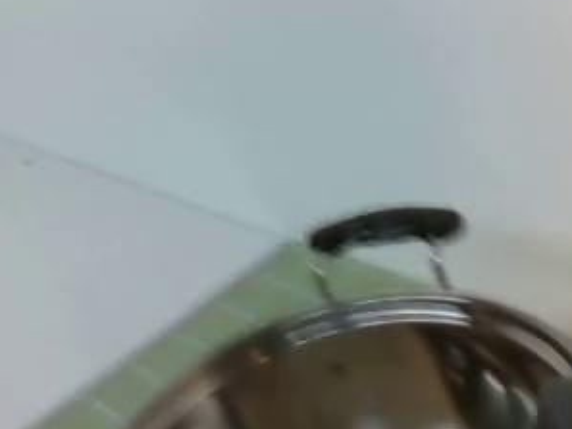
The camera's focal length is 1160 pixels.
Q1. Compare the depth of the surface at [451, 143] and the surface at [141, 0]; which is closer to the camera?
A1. The surface at [451, 143]

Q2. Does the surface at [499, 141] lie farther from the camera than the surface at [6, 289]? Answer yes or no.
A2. No

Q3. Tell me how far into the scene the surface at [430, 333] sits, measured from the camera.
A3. Around 580 mm

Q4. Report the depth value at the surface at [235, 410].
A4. Around 599 mm

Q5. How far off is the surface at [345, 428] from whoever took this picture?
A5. Around 619 mm

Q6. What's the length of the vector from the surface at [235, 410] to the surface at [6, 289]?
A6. Around 414 mm

